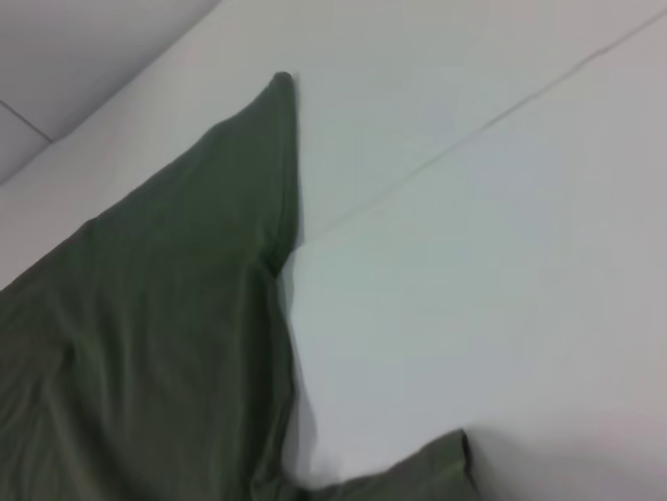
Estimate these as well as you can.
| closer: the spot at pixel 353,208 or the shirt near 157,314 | spot at pixel 353,208 |
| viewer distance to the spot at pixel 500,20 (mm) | 444 |
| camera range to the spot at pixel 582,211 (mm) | 302 |
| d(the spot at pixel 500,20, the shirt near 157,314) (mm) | 332 |
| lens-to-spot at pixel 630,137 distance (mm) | 311 |
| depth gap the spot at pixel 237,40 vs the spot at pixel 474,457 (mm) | 522 |
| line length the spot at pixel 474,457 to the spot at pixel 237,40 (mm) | 653 |
